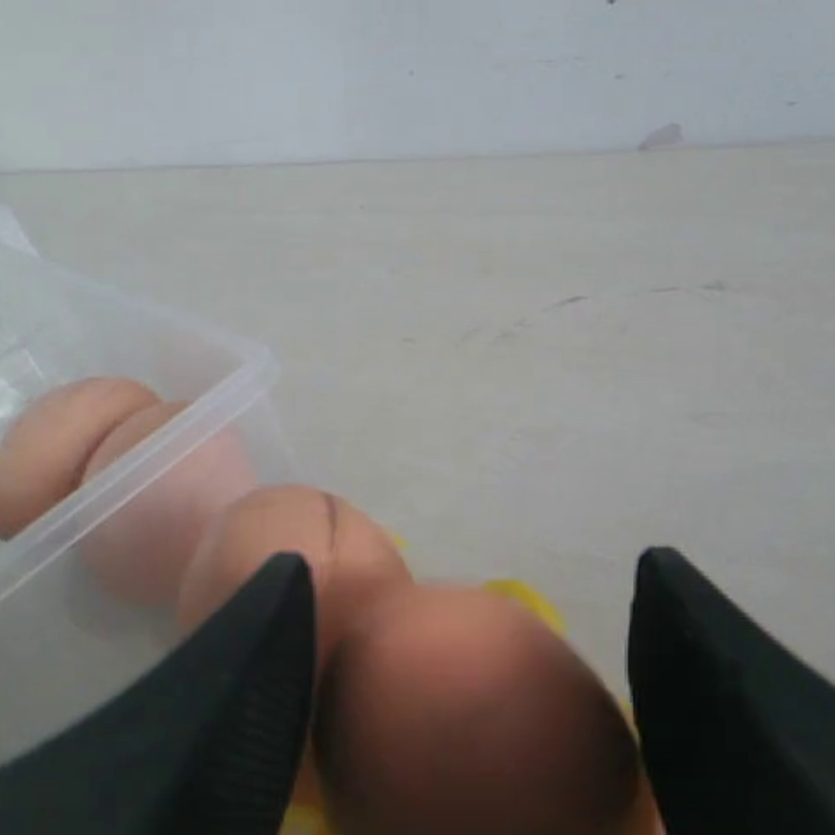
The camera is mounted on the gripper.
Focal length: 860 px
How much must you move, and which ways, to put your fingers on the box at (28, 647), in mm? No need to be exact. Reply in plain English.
To bring the fingertips to the box at (28, 647), the gripper must move 96 millimetres to the left, 48 millimetres down and 55 millimetres forward.
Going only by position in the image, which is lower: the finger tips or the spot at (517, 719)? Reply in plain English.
In the image, the spot at (517, 719) appears lower than the finger tips.
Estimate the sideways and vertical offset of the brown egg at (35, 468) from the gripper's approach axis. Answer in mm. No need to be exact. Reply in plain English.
The sideways and vertical offset from the gripper's axis to the brown egg at (35, 468) is 119 millimetres to the left and 34 millimetres down.
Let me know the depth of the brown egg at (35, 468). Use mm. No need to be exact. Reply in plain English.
The depth of the brown egg at (35, 468) is 239 millimetres.
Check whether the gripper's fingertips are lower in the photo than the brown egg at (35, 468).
Yes.
